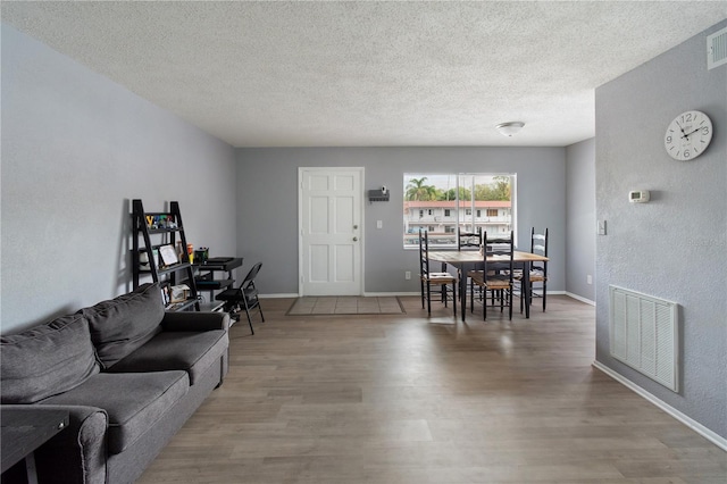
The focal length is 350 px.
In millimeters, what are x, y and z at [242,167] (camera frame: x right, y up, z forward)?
(-1946, 1197, 5602)

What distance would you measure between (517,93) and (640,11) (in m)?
1.27

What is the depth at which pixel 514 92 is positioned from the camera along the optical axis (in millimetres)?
3166

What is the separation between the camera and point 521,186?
18.6 feet

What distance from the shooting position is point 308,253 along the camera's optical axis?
18.8ft

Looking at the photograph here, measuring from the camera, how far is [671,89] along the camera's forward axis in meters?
2.31

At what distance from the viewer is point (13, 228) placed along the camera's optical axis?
1.97 metres

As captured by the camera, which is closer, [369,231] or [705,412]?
[705,412]

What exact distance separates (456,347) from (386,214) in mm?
2724

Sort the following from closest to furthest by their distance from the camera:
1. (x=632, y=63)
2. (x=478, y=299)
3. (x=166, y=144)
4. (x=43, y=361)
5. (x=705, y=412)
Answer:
(x=43, y=361) → (x=705, y=412) → (x=632, y=63) → (x=166, y=144) → (x=478, y=299)

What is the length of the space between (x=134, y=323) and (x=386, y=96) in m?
2.74

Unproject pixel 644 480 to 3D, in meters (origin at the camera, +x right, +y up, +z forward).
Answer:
(1.39, -1.18, 1.72)

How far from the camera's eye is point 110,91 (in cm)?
279

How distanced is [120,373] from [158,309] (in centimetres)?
66

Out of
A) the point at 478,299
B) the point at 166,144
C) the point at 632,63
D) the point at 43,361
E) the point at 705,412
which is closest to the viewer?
the point at 43,361

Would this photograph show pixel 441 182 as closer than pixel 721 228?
No

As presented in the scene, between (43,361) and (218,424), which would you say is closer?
(43,361)

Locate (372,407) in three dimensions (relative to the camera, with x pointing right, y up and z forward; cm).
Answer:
(6, -113, 239)

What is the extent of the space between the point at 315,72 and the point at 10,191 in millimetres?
2047

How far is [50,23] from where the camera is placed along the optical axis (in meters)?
1.98

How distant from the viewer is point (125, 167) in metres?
2.95

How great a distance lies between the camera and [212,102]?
11.2ft

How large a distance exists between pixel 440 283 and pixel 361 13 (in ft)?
11.4
